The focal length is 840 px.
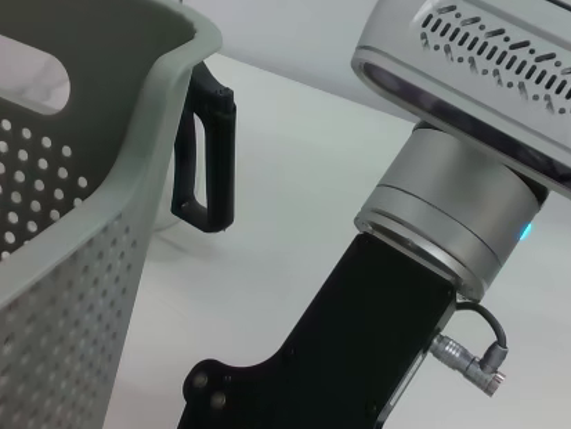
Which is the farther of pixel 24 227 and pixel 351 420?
pixel 24 227

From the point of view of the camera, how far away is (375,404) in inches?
10.85

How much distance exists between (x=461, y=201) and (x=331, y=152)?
48.7 centimetres

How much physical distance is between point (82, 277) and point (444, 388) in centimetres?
28.6

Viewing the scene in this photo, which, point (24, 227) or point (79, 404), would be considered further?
point (24, 227)

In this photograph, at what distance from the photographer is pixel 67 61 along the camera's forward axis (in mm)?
344

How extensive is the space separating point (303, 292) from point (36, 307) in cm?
31.7

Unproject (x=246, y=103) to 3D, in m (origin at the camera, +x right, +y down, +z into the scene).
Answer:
(-0.038, -0.110, 0.827)

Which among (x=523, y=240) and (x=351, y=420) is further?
(x=523, y=240)

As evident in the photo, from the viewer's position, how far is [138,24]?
0.325m

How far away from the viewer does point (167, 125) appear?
27.1 cm

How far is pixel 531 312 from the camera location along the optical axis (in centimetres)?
59.7

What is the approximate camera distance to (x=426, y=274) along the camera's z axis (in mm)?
281

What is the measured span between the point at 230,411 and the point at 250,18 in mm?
696

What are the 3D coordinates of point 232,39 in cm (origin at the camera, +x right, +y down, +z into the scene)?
(-5.9, -19.6, 94.0)

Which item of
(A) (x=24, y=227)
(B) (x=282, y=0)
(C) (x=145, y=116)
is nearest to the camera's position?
(C) (x=145, y=116)

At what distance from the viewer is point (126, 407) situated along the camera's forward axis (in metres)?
0.411

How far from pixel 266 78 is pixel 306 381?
65.8 centimetres

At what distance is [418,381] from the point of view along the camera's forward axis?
19.22 inches

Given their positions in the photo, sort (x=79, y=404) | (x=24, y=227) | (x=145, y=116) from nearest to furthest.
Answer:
(x=145, y=116) < (x=79, y=404) < (x=24, y=227)

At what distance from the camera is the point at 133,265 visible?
12.38 inches

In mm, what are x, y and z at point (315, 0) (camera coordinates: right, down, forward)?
(33, -230, 896)
